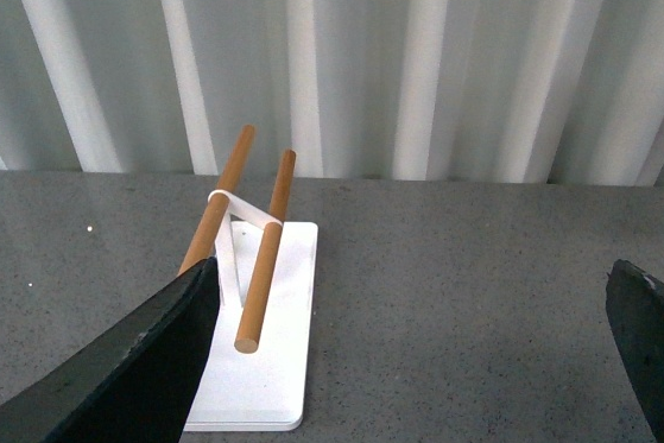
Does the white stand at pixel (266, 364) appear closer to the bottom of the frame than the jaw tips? Yes.
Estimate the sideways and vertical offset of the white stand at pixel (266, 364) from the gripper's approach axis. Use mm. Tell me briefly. The gripper should go 92 mm left and 266 mm down.
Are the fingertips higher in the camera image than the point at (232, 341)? Yes.
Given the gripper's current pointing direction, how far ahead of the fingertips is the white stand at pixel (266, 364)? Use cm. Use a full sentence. The fingertips would come level with the white stand at pixel (266, 364) after a forward move of 19.1 cm.
